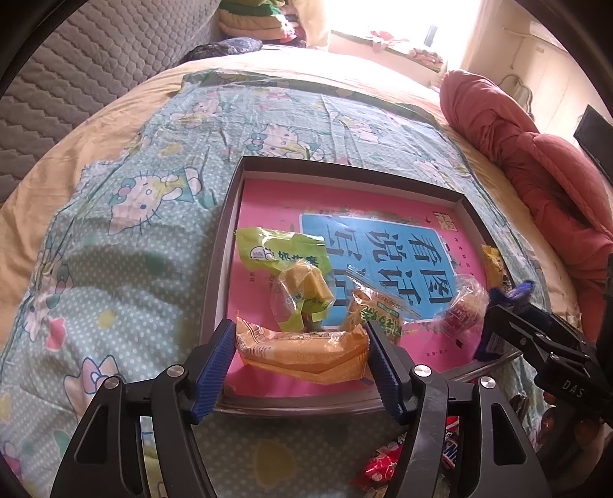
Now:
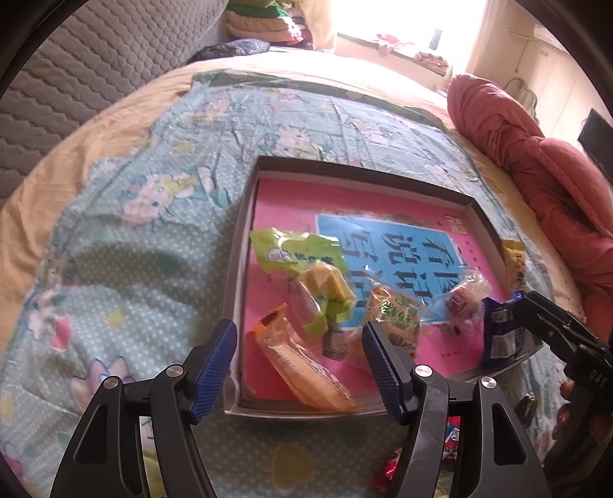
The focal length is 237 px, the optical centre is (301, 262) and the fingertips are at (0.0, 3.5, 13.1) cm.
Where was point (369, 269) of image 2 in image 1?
[352, 267]
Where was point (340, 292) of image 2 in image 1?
[319, 292]
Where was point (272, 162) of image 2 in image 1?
[257, 162]
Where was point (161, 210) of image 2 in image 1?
[149, 213]
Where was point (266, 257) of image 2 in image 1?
[249, 255]
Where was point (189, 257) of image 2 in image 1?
[175, 258]
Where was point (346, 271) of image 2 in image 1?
[329, 270]
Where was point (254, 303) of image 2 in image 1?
[237, 301]
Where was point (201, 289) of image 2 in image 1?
[186, 289]
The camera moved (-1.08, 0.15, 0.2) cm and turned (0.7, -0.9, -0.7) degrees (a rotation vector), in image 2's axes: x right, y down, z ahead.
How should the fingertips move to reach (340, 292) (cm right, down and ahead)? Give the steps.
In image 1: (319, 292)
Lens distortion: small
With the camera's turn undone = (319, 292) rotated by (-0.7, 0.9, 0.7) degrees = (322, 295)
Parallax in x = 322 − 340 = -18 px
Pixels from centre = 322 − 301 = 21 px
Depth = (focal length × move right − pixels from centre × move ahead) ÷ parallax = (237 × (-1.08) − 21 × 0.2) ÷ (-18) = (-255.96 − 4.2) ÷ (-18) = -260.16 ÷ (-18) = 14.5 cm
Right of the camera = (x − centre x) × depth ÷ focal length = (340 − 301) × 14.5 ÷ 237 = 2.4 cm
Down from the camera = (y − centre y) × depth ÷ focal length = (292 − 262) × 14.5 ÷ 237 = 1.8 cm
From the fingertips = (right, down, depth) − fingertips = (2.4, 1.8, 14.5) − (0.0, 3.5, 13.1) = (2.4, -1.7, 1.4) cm
Between the fingers? no
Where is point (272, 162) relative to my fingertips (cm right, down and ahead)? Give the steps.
In image 1: (257, 162)
Lens distortion: too large to triangulate
Estimated depth ≈ 22.7 cm
Right of the camera ≈ -3.0 cm
Down from the camera ≈ -10.3 cm
From the fingertips = (right, down, depth) − fingertips = (-3.0, -10.3, 22.7) − (0.0, 3.5, 13.1) = (-3.0, -13.8, 9.6) cm
Between the fingers? no
